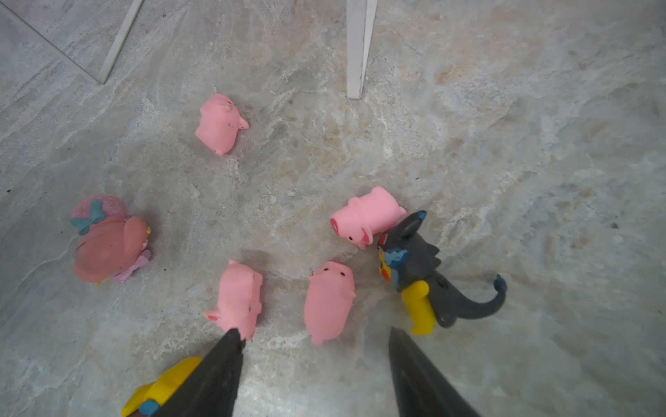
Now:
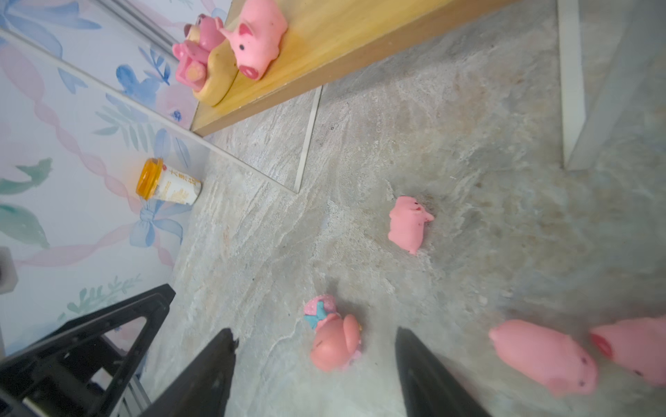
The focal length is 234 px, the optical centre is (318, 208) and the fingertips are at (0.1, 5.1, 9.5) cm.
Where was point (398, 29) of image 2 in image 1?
out of view
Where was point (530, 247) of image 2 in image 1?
[314, 156]
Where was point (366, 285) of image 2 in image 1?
[170, 191]
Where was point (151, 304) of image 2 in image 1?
out of view
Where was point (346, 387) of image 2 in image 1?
[126, 301]
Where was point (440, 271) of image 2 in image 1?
[245, 176]
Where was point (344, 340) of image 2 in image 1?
[123, 242]
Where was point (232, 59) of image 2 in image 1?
out of view
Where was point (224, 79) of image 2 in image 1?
out of view
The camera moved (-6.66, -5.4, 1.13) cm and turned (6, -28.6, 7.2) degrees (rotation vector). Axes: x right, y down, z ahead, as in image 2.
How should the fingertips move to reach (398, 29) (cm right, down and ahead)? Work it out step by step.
In image 1: out of view, so can't triangulate
Depth by eye ≈ 9.8 cm
Right of the camera ≈ 3.4 cm
Down from the camera ≈ -7.0 cm
Offset = (right, down, depth) - fingertips = (3.4, -7.0, 9.8) - (0.1, 5.1, 9.5) = (3.3, -12.1, 0.3) cm
Is that point where the fingertips would close? no
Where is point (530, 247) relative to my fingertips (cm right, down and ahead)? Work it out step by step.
In image 1: (314, 156)
Lens distortion: small
With the camera's turn undone = (314, 156) rotated by (-6, 28.6, -7.2) degrees = (433, 170)
Shift in x = 433 - 530 = -97 px
Pixels from centre = 433 - 318 = 115 px
Depth = (focal length · move right - pixels from centre · move ahead) / shift = (234 · (-6.66) - 115 · 1.13) / (-97) = (-1558.44 - 129.95) / (-97) = -1688.39 / (-97) = 17.4 cm
Right of the camera ≈ 15.9 cm
Down from the camera ≈ 2.7 cm
Offset = (right, down, depth) - fingertips = (15.9, 2.7, 17.4) - (0.1, 5.1, 9.5) = (15.8, -2.4, 7.9) cm
Is that point where the fingertips would close? no
